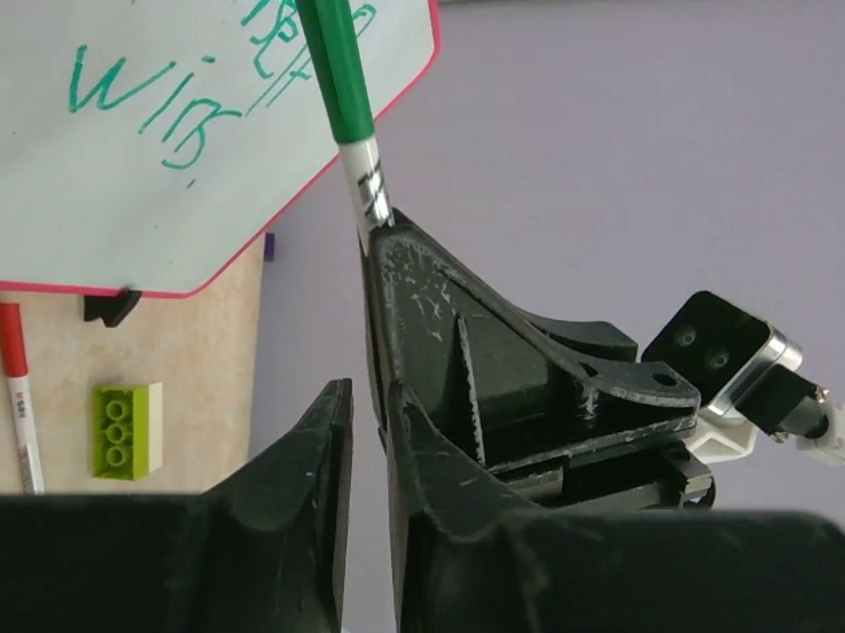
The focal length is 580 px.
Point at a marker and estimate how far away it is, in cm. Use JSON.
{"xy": [336, 34], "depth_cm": 13.5}
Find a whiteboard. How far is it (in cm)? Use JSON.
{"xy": [44, 143], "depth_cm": 23.1}
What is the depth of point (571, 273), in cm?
72.9
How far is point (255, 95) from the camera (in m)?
0.311
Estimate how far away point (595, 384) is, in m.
0.181
